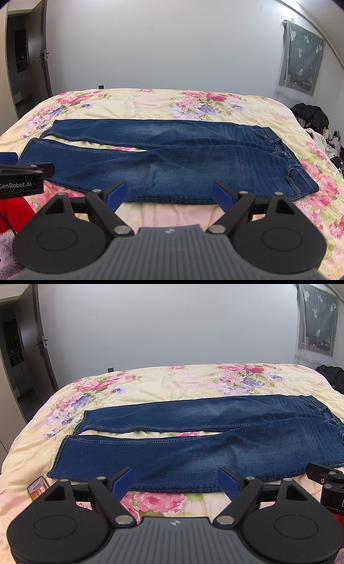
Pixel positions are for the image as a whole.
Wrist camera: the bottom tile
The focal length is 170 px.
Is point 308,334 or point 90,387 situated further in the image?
point 308,334

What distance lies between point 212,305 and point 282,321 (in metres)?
0.954

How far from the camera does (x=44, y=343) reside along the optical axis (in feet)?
5.116

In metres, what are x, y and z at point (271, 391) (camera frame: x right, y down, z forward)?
(0.462, -0.156, 0.703)

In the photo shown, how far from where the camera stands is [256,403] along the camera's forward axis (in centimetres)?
61.3

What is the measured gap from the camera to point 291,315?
153.2cm

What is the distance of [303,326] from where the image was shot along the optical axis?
1.561 metres

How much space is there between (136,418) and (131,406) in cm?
9.9

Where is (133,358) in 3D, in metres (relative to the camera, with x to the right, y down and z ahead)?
(-0.509, -0.865, 2.131)

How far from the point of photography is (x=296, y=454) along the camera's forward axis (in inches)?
15.15

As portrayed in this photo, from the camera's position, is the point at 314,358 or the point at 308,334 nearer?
the point at 308,334

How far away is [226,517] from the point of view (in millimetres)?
61

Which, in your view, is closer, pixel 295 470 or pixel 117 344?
pixel 295 470

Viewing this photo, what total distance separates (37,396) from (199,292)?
9.546 ft

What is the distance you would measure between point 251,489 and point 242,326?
7.337 ft

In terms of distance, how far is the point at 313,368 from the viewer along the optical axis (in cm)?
186.7

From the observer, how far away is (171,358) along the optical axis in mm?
2094

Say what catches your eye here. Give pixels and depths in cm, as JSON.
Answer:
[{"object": "phone", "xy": [38, 488], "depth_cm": 36.4}, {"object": "floral bedspread", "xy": [174, 383], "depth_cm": 82.8}]
